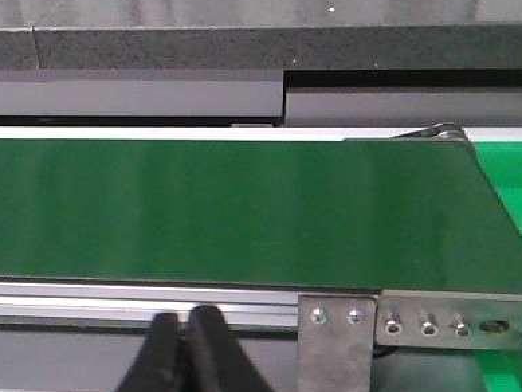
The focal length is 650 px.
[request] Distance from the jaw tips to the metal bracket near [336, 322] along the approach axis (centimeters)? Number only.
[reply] 15.0
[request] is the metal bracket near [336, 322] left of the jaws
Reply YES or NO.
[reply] NO
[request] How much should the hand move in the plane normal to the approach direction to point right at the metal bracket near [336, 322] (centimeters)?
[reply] right 6.6, down 8.9
